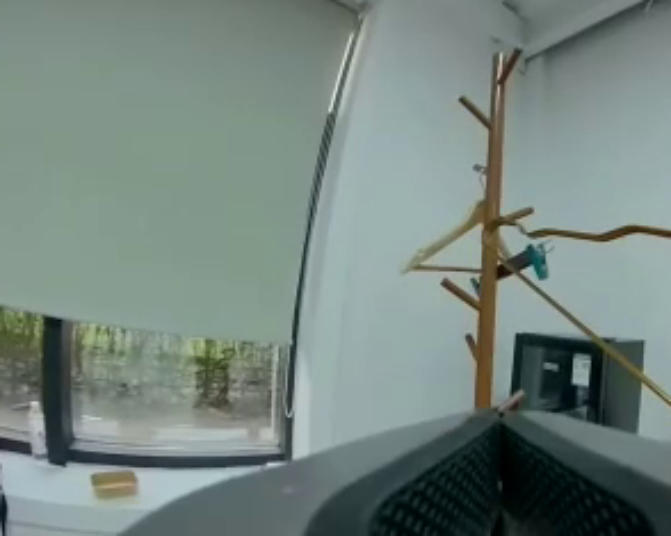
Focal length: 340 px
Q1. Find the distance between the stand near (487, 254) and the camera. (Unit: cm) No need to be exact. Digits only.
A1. 60

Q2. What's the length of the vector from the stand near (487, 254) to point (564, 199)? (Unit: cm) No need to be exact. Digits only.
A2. 121

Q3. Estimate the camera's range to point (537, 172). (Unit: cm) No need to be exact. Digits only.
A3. 161

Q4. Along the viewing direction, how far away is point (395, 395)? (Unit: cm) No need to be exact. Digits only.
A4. 139

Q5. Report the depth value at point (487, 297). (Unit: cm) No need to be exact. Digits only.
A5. 59

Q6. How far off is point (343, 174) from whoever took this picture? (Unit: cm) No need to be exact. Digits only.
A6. 134

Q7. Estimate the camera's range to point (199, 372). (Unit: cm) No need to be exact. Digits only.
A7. 152

